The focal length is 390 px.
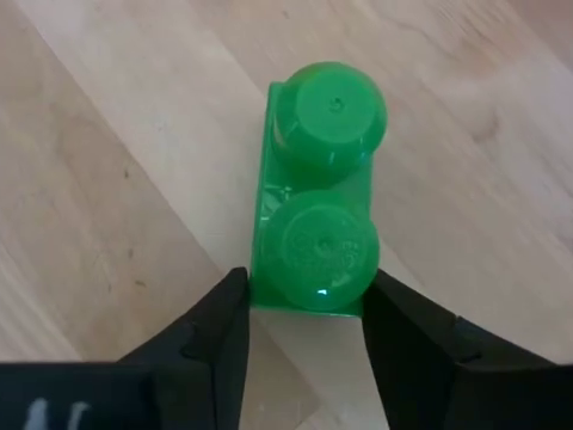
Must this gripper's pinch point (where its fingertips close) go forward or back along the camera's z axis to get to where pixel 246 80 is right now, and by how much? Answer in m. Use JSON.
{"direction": "forward", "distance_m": 0.021}

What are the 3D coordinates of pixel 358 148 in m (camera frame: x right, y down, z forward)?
(0.017, -0.016, 0.093)

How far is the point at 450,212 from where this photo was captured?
0.427ft

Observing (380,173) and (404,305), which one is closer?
(404,305)

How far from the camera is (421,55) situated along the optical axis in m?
0.14

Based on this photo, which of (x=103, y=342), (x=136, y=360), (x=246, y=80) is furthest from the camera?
(x=246, y=80)

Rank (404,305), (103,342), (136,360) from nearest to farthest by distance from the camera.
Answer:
(136,360) < (404,305) < (103,342)

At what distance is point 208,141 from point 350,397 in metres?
0.09

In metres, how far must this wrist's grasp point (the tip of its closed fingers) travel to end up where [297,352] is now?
0.02

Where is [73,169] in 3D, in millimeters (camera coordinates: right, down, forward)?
(-68, -15, 119)

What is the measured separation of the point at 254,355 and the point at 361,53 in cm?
10.8

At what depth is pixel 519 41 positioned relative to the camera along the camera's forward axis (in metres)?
0.15

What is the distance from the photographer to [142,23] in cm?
13.0

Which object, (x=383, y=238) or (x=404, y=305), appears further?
(x=383, y=238)

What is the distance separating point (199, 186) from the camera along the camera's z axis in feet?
0.40

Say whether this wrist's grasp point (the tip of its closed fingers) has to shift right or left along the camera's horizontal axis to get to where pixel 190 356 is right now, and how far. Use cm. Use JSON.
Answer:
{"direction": "left", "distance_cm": 1.9}

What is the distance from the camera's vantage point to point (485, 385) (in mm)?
53

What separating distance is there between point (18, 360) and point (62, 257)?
0.03 m

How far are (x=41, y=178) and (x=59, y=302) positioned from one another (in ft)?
0.13

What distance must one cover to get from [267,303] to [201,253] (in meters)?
0.03

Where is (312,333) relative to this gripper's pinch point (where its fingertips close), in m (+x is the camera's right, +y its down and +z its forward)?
(0.003, 0.017, 0.009)

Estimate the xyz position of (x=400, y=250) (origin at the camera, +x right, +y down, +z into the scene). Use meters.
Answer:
(0.036, 0.011, 0.126)

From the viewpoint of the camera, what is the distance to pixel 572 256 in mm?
132

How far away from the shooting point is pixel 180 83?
128 millimetres

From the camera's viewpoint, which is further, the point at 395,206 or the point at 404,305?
the point at 395,206

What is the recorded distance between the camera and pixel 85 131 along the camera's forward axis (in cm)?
12.2

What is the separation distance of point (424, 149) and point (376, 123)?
0.05 metres
